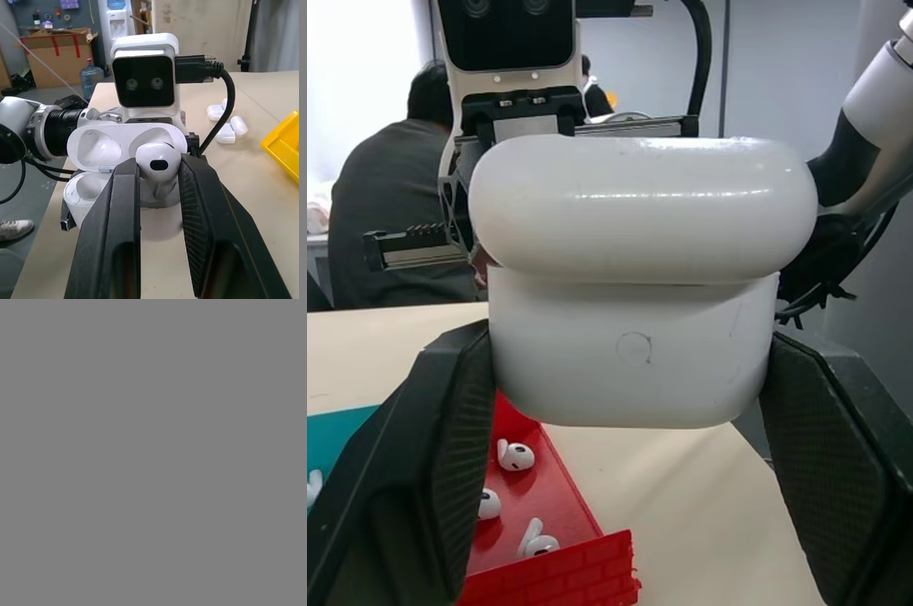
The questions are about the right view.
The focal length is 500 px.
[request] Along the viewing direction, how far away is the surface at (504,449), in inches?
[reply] 12.0 inches
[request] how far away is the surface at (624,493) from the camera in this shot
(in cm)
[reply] 29.8 centimetres
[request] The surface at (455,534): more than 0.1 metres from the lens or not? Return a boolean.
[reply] False
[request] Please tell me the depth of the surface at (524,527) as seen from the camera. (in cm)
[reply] 25.4 centimetres
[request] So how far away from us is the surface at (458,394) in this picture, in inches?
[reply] 2.8 inches
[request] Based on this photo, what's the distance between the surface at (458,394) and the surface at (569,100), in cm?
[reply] 12.5 centimetres
